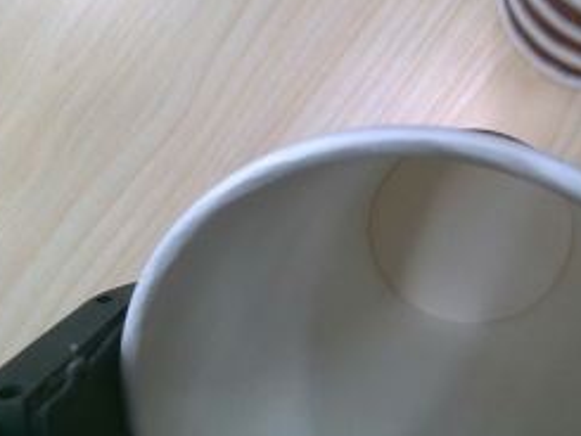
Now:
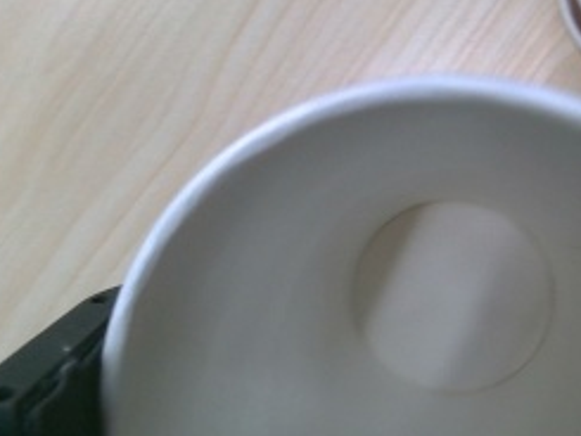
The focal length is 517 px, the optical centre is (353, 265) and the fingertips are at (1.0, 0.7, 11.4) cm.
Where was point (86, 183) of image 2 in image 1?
[89, 165]
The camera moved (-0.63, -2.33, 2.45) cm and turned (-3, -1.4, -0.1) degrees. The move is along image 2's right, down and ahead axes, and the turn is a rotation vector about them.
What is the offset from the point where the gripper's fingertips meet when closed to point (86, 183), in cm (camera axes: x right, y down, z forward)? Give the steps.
Match in image 1: (89, 165)
Lens distortion: small
Without the rotation = (89, 165) rotated by (3, 1.4, 0.1) degrees = (102, 138)
Shift in y = 138 - 183 = -45 px
Pixels from centre = 138 - 265 = -127 px
Depth = (focal length * move down - pixels from centre * move ahead) / shift = (517 * (-2.33) - (-127) * 2.45) / (-45) = (-1204.61 - (-311.15)) / (-45) = -893.46 / (-45) = 19.9 cm
Right of the camera = (x - centre x) * depth / focal length = (86 - 353) * 19.9 / 517 = -10.3 cm
Down from the camera = (y - centre y) * depth / focal length = (183 - 265) * 19.9 / 517 = -3.2 cm
Offset = (right, down, depth) - fingertips = (-10.3, -3.2, 19.9) - (1.0, 0.7, 11.4) = (-11.3, -3.9, 8.5) cm
Between the fingers? no
